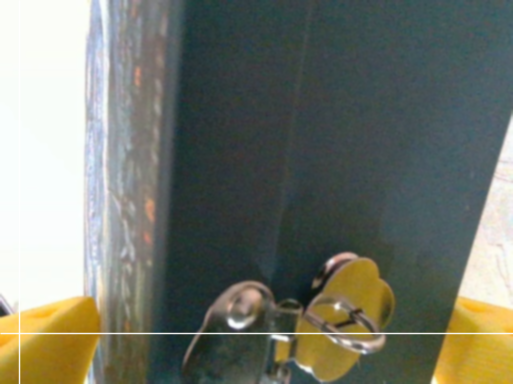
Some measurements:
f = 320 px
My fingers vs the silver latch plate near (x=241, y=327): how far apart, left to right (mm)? left 3 mm
